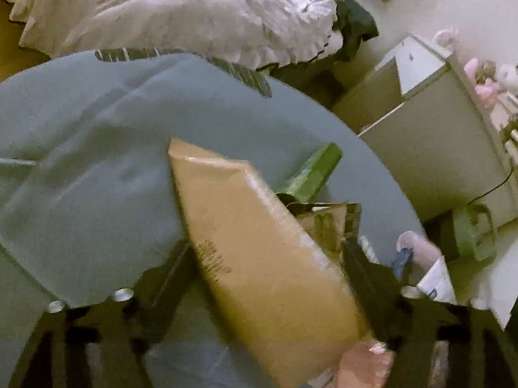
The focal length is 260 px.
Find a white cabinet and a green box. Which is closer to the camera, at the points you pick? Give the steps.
White cabinet: at (432, 147), depth ≈ 59.2 cm
Green box: at (311, 167), depth ≈ 17.7 cm
Compare the depths: 17.7 < 59.2
Closer to the camera: green box
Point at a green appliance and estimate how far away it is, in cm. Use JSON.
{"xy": [472, 234], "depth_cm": 50.6}
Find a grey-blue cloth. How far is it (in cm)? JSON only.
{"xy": [67, 160], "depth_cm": 9.4}
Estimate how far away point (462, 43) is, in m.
1.096
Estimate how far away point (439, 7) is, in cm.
109.5
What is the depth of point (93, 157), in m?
0.104
